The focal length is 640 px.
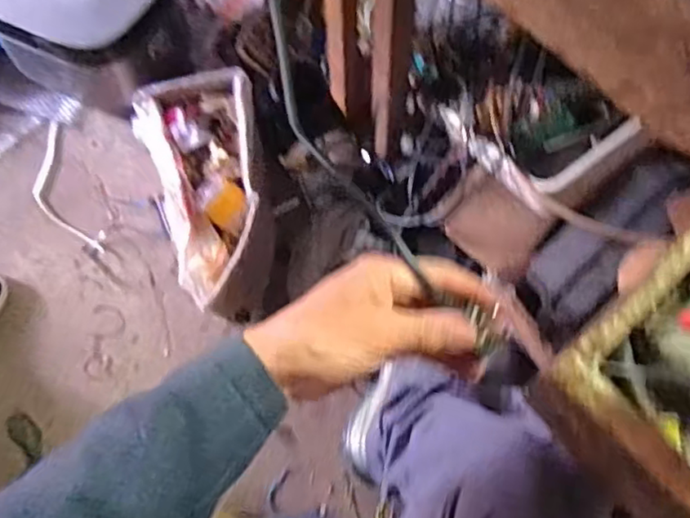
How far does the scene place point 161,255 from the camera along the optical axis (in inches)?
45.10

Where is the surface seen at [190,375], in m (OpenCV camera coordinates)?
(-0.086, 0.064, 0.380)

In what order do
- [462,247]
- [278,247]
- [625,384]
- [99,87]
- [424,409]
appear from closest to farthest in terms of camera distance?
[625,384] → [424,409] → [462,247] → [278,247] → [99,87]

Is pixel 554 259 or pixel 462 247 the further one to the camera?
pixel 462 247

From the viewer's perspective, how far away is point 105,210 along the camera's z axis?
1204mm

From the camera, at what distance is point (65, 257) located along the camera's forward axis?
113.6cm

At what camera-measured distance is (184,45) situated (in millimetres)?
1195

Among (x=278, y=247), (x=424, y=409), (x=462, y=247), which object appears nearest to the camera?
(x=424, y=409)

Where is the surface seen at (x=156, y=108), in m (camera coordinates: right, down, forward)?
(-0.310, -0.252, 1.066)

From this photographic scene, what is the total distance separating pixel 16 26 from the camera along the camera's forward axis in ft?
3.858

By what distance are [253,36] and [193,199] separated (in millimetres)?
399

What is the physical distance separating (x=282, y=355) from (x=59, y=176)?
3.253 ft

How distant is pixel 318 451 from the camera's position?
1.034m

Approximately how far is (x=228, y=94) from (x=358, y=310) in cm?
79.3

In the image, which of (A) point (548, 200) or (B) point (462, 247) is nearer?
(A) point (548, 200)

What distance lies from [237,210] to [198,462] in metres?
0.687

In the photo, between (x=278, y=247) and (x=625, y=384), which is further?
(x=278, y=247)

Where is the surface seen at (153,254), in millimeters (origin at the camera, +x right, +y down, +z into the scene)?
(-331, -13, 1153)

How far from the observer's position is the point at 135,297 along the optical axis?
113.6cm

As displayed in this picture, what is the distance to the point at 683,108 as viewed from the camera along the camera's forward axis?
1.557 ft

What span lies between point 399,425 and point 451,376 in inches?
3.39

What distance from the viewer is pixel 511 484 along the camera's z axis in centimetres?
46.0

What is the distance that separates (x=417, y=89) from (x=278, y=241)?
354mm
